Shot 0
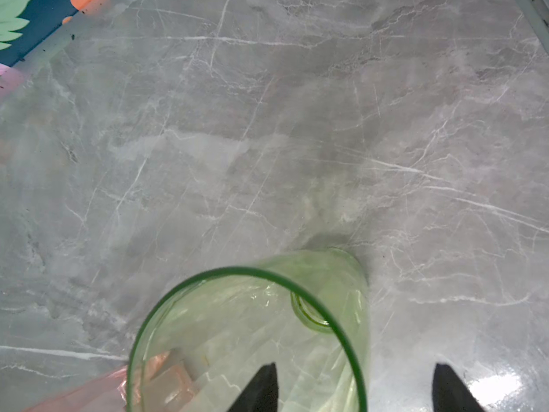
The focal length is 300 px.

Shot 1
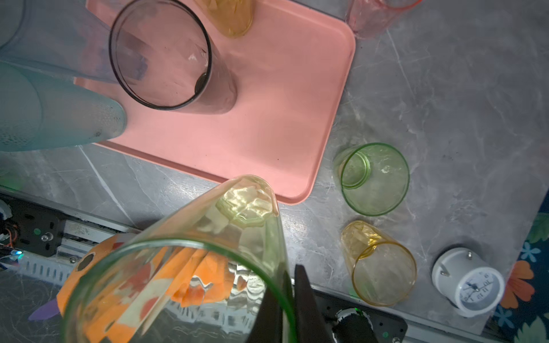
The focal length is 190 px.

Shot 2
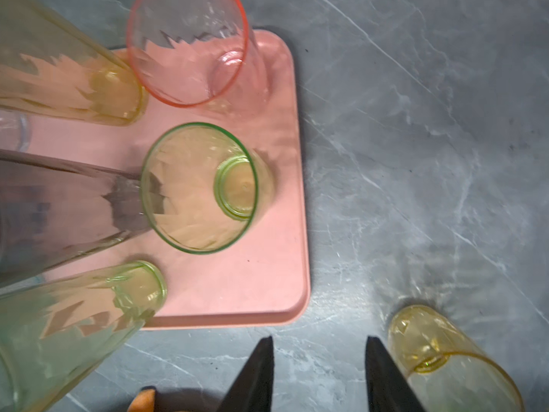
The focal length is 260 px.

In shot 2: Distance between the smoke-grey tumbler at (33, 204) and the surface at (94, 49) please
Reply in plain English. Roughly 5.2in.
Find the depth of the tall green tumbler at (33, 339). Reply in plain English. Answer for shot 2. Its depth is about 7.1in.
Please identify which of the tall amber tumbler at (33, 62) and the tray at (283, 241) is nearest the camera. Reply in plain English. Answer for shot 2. Going with the tall amber tumbler.
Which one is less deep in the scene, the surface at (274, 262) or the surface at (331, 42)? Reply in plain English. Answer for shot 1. The surface at (274, 262) is in front.
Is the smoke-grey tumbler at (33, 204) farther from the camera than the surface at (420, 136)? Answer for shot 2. No
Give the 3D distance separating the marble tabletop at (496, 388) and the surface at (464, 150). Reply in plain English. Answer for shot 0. Estimated: 6.5in.
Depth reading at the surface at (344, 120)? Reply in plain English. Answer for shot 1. It's roughly 12.2in from the lens.
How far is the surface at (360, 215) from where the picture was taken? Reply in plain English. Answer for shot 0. It's 8.7in away.
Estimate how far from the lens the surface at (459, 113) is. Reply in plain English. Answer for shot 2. Around 8.6in.
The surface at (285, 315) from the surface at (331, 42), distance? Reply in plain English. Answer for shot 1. 12.9in or so.
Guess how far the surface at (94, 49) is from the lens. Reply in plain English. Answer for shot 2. It's roughly 9.1in from the lens.
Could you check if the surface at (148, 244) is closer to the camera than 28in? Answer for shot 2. Yes
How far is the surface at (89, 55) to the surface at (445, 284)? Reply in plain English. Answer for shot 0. It comes to 14.1in.
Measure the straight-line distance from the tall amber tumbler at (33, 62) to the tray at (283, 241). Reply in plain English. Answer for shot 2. It comes to 8.5in.
